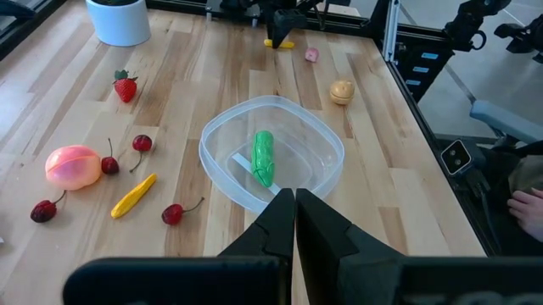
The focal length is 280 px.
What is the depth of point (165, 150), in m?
0.388
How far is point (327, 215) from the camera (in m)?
0.079
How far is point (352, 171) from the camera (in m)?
0.414
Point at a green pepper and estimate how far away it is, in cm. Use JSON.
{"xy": [264, 157], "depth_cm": 37.0}
